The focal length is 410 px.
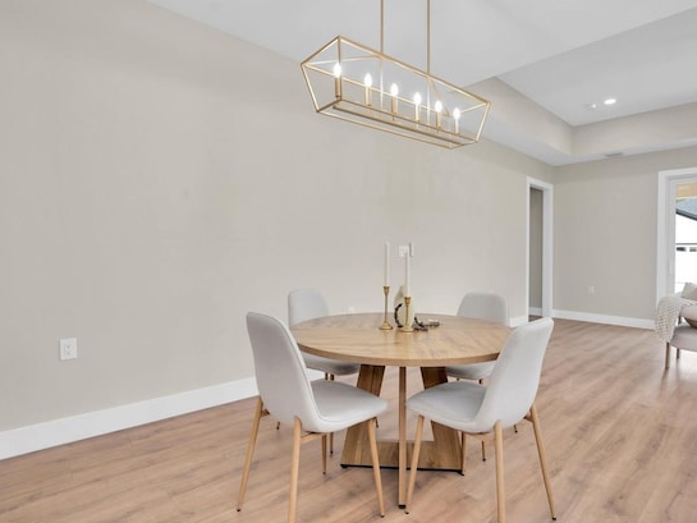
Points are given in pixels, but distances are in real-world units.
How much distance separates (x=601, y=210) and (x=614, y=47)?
3.20 meters

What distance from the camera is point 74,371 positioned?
94.0 inches

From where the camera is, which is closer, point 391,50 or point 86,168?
point 86,168

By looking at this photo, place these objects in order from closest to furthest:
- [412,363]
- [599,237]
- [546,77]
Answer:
1. [412,363]
2. [546,77]
3. [599,237]

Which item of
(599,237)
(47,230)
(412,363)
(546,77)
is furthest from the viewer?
(599,237)

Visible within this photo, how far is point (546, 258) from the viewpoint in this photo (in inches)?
269

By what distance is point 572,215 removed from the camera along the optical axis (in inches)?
261

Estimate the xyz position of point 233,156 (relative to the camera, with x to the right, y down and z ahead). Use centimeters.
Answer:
(-82, -75, 300)

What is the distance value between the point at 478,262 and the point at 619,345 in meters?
1.88

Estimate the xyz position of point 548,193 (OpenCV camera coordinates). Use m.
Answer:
(3.34, -1.13, 6.80)

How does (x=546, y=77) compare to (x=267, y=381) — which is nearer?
(x=267, y=381)

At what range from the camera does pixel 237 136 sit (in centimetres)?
302

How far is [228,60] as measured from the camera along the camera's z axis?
298 cm

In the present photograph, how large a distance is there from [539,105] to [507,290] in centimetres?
248

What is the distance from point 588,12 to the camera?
2.57 m

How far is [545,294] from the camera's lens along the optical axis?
22.2ft

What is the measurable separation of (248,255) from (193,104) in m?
1.09

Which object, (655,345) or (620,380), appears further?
(655,345)

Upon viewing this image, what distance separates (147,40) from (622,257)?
6.52m

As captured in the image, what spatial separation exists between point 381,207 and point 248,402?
2.12 m

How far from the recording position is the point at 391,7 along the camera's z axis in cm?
263

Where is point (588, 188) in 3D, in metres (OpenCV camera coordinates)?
(3.82, -1.15, 6.44)

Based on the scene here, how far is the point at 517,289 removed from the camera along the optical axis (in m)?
5.94
